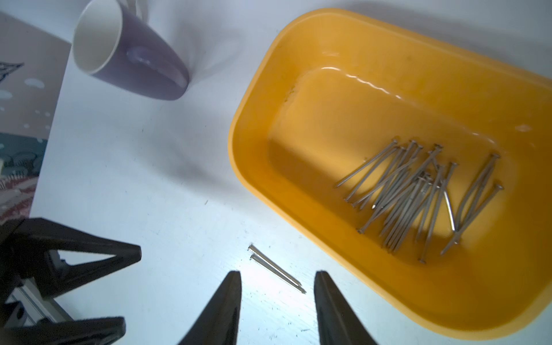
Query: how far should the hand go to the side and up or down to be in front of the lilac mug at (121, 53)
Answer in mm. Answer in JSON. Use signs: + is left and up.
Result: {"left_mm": 158, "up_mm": 99}
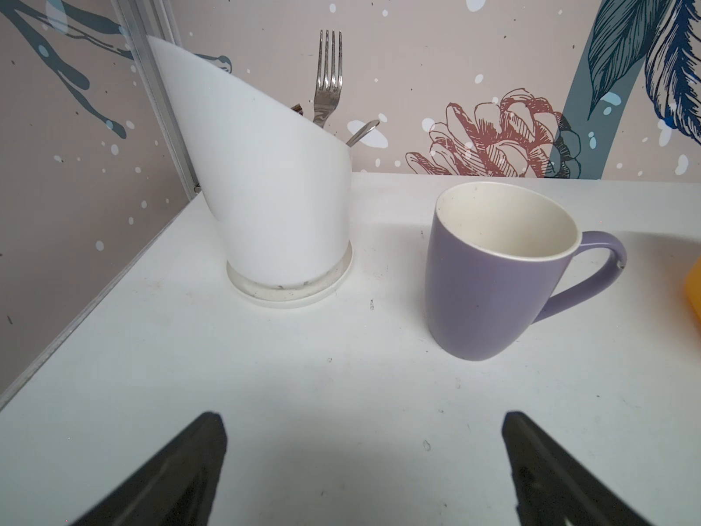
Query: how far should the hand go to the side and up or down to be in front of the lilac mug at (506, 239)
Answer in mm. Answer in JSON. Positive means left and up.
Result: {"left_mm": -97, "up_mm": 6}
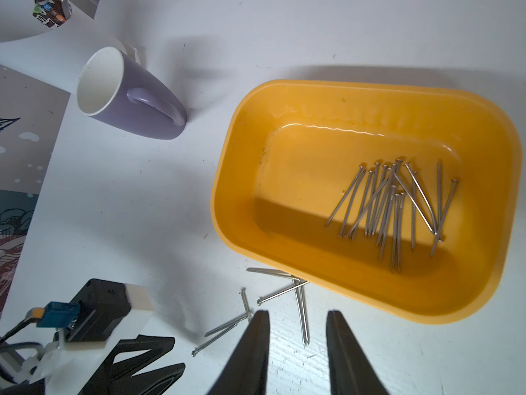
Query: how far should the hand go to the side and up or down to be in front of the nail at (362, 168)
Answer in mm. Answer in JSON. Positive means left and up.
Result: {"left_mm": -70, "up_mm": 4}
